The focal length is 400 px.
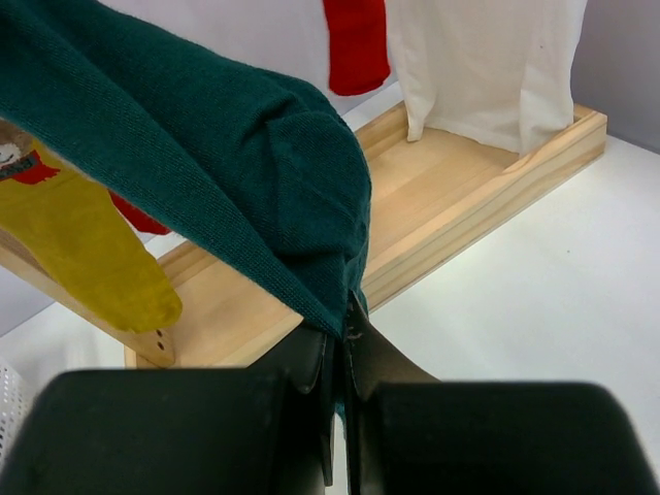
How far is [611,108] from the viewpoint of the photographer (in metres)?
0.460

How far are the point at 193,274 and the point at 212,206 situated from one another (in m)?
0.506

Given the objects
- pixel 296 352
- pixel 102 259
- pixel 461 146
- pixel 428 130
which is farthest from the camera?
pixel 428 130

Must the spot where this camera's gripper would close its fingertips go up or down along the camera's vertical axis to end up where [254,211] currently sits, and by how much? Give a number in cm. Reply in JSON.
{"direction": "up", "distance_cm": 2.8}

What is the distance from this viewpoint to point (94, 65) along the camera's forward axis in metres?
0.095

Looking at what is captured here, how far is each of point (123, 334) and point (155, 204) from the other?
395 mm

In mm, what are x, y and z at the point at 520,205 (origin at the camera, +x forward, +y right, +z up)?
(424, 196, 45)

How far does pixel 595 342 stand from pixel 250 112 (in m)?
0.334

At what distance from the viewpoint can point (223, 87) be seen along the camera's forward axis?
106 millimetres

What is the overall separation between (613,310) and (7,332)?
909 millimetres

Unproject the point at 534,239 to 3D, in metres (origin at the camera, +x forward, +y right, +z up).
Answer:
(0.402, 0.200, 0.008)

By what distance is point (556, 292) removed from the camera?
359 mm

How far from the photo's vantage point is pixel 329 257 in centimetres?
11.1

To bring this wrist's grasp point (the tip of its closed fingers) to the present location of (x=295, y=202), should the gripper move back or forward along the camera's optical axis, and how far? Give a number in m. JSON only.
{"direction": "back", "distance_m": 0.042}

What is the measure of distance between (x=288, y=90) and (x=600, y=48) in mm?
478

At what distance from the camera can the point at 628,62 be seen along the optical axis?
41.6cm

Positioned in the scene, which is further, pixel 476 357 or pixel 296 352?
pixel 476 357

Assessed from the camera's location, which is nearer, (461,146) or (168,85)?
(168,85)

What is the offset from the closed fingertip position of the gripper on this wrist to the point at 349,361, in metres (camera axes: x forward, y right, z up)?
(-0.065, 0.002, -0.005)

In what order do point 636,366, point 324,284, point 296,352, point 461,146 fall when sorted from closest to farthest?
1. point 296,352
2. point 324,284
3. point 636,366
4. point 461,146

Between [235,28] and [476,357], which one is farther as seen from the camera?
[235,28]

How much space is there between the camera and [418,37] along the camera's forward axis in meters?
0.470

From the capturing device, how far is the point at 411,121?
54.9cm

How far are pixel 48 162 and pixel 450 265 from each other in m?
0.361

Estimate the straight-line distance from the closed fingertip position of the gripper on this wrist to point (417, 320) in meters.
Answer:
0.265

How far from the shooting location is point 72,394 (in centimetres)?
3.4

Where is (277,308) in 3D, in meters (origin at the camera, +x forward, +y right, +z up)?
(0.472, -0.067, -0.071)
